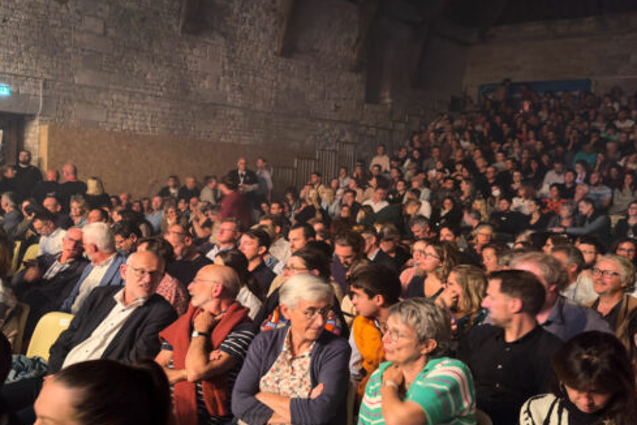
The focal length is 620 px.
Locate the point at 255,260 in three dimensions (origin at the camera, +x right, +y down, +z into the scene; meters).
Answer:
(-0.50, 0.38, 4.90)

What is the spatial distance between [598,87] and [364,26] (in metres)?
6.86

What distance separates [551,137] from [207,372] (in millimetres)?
12357

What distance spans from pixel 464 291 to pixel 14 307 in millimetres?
2687

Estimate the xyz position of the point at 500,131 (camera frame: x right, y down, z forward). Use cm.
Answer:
(424, -189, 1485)

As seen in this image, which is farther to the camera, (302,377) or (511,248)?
(511,248)

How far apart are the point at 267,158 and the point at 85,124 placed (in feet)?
14.6

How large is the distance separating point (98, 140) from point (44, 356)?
8.80 metres

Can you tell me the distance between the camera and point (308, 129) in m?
15.5

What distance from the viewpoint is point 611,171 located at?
36.3ft

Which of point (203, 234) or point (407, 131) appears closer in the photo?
point (203, 234)

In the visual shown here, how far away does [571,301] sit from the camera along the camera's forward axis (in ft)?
11.8

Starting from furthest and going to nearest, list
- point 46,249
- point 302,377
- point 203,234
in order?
point 203,234, point 46,249, point 302,377

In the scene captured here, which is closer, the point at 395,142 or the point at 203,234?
the point at 203,234

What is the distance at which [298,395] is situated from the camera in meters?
2.51

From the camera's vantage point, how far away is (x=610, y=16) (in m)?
17.8

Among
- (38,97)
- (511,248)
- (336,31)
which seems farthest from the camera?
(336,31)

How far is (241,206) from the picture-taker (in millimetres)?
9343

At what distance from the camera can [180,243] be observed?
5.43 meters

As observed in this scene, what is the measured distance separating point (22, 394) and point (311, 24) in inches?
543

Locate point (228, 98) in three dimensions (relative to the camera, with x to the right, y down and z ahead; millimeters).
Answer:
(-2001, -2523, 13772)

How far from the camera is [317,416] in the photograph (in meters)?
2.40

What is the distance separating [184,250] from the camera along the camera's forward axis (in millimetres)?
5552
